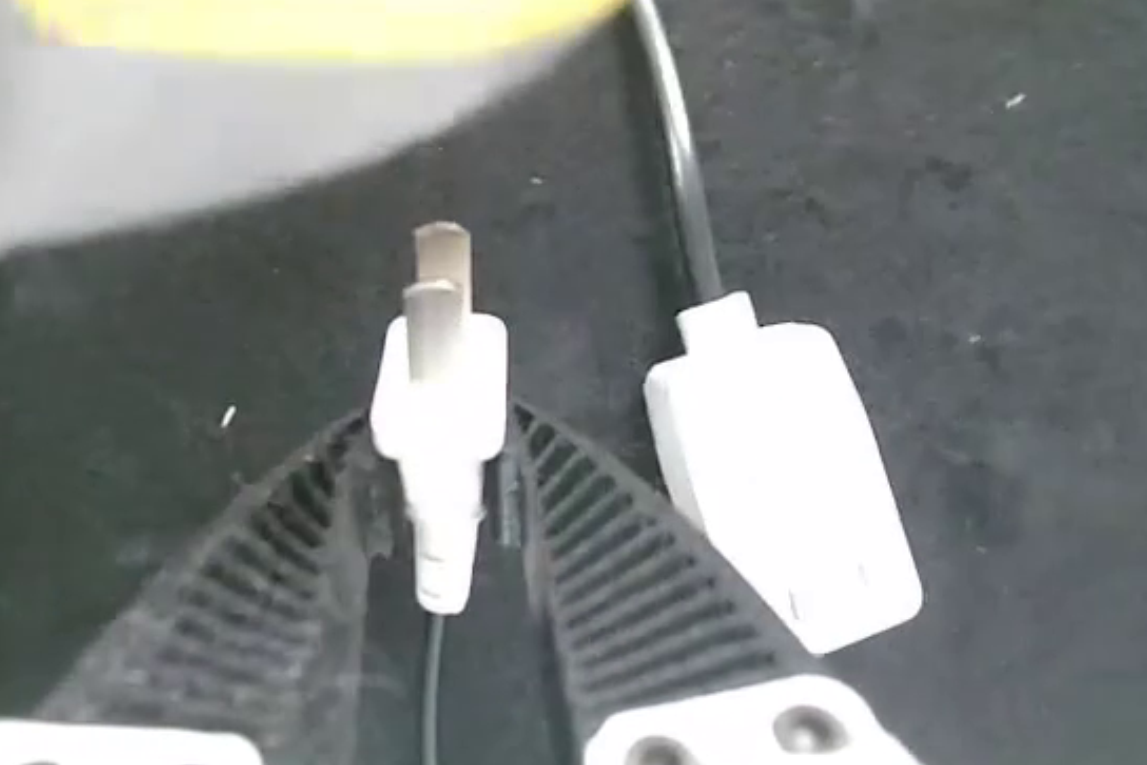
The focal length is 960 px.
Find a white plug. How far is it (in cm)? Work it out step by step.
Pixel: (766, 443)
Edge pixels: (714, 302), (837, 648)
Span in the image = √((837 − 714)² + (648 − 302)²) = 367 px
Actual span ≈ 5.5 cm
Depth = focal length × actual span ÷ span in the image = 960 × 5.5 ÷ 367 = 14.4 cm
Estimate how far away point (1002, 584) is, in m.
0.170
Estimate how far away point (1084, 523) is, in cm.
17.4
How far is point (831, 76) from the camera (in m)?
0.168
